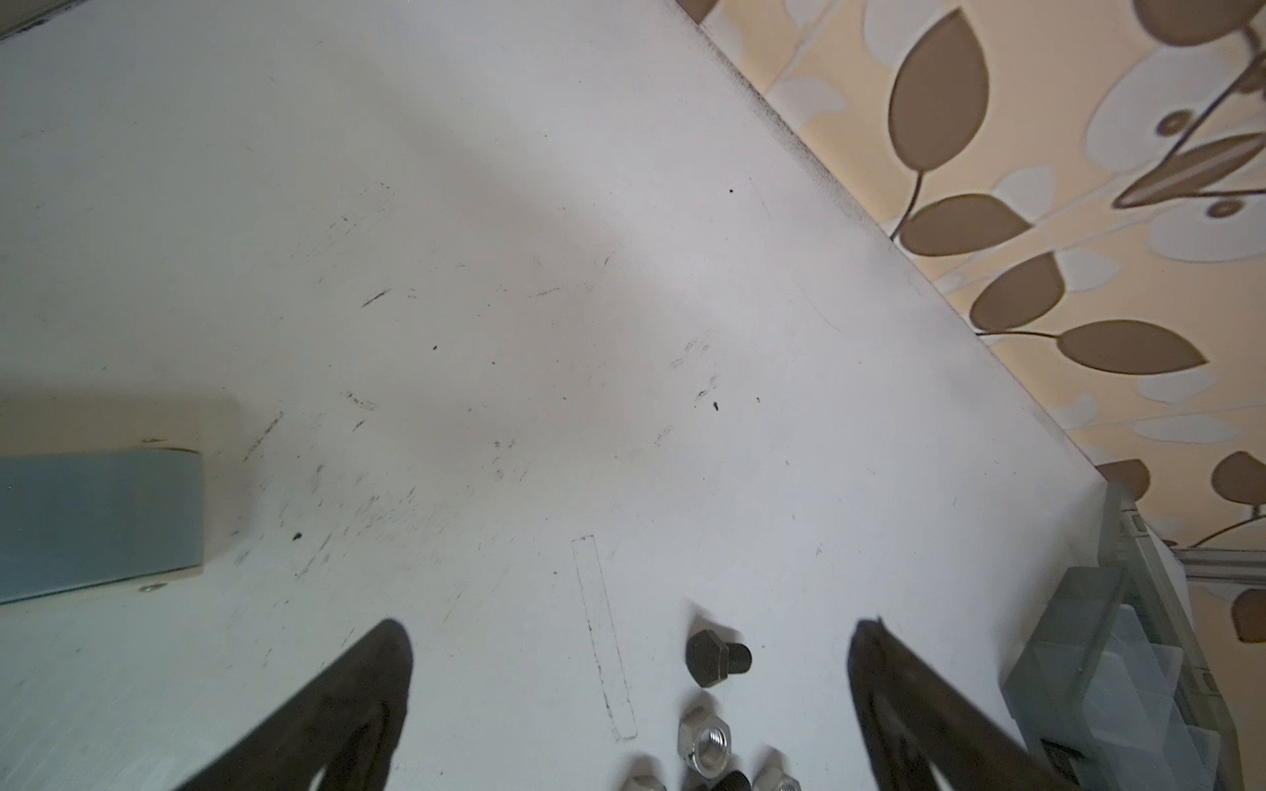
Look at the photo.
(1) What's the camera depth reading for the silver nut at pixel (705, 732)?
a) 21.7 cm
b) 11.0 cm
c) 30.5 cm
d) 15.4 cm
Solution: a
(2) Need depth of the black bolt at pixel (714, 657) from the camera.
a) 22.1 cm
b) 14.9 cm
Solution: a
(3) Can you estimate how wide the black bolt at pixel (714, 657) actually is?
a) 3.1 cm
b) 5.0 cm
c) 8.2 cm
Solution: a
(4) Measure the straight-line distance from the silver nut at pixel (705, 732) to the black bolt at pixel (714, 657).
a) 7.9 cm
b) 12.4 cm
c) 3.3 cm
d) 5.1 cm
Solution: c
